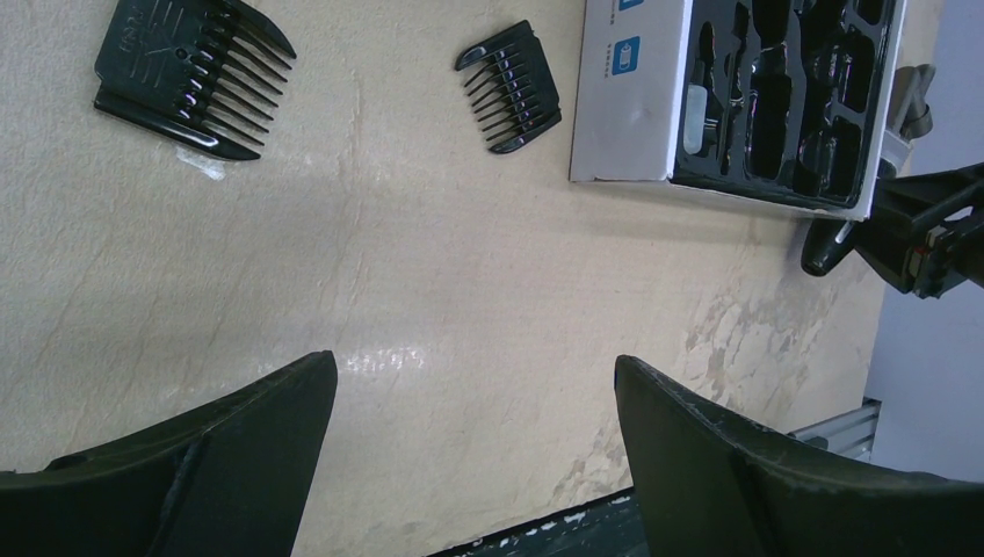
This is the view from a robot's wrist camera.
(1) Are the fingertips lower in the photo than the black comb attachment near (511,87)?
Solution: yes
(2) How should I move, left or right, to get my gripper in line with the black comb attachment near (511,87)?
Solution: right
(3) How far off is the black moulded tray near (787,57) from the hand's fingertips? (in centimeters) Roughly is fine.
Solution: 27 centimeters
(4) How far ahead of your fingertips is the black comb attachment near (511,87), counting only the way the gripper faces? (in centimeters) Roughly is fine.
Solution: 14 centimeters
